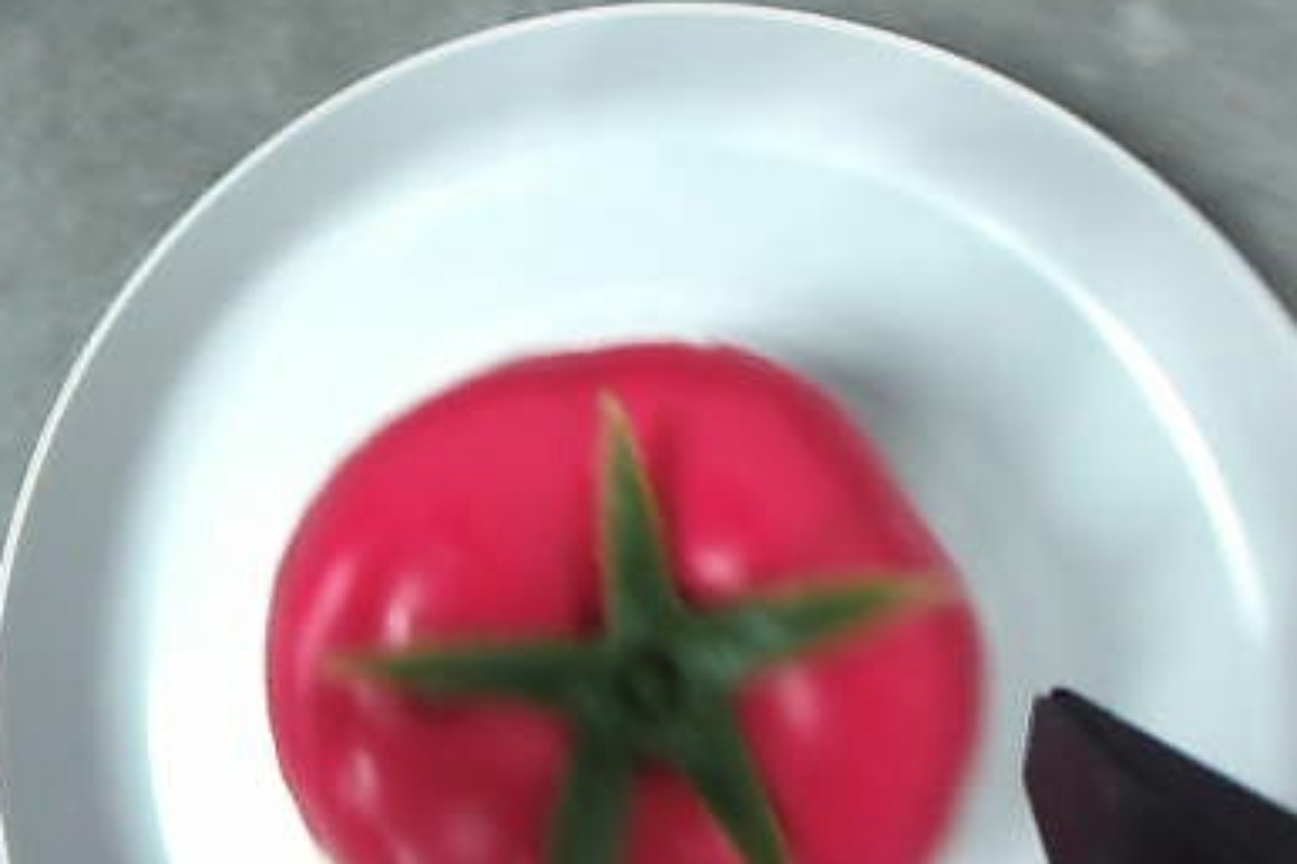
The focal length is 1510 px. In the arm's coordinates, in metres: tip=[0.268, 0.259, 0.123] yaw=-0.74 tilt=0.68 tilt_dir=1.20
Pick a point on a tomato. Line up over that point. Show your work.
Tomato: pixel (626, 667)
Spot straight below the gripper: (555, 748)
Gap right in the image ≈ 0.007 m
Gap up in the image ≈ 0.008 m
Image right, in the arm's axes = (cos(yaw), sin(yaw)) = (cos(-0.74), sin(-0.74)) = (0.738, -0.674)
Image up, in the arm's axes = (-sin(yaw), cos(yaw)) = (0.674, 0.738)
Move = gap right × image right + gap up × image up = 0.007 × (0.738, -0.674) + 0.008 × (0.674, 0.738) = (0.011, 0.001) m
Target = tip + move = (0.268, 0.259) + (0.011, 0.001) = (0.279, 0.260) m
Length of the move = √(0.011² + 0.001²) = 0.011 m
Lined up before the move (within 0.02 m)? 0.011 < 0.02, so yes
